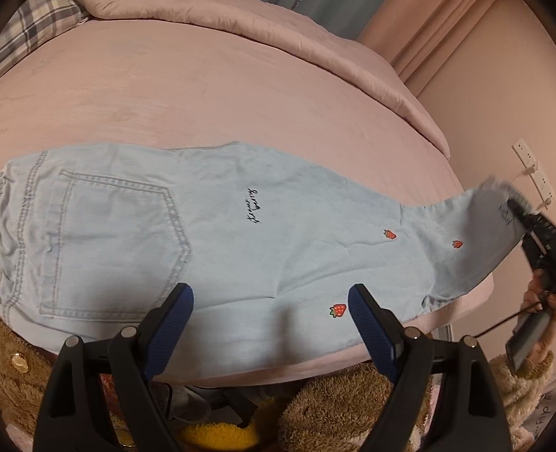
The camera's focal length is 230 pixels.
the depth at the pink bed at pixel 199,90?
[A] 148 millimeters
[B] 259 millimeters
B
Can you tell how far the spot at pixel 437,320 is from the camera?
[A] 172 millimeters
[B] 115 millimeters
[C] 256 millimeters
C
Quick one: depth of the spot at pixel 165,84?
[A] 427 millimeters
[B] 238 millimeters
B
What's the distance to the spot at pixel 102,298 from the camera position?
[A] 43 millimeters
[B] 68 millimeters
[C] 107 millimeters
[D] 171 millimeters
C
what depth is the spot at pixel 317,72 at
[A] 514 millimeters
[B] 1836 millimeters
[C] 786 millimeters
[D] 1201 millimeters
A
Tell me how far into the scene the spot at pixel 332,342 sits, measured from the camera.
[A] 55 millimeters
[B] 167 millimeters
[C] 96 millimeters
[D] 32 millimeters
B
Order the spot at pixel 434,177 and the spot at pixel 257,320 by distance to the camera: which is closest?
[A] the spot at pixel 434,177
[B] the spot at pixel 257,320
B
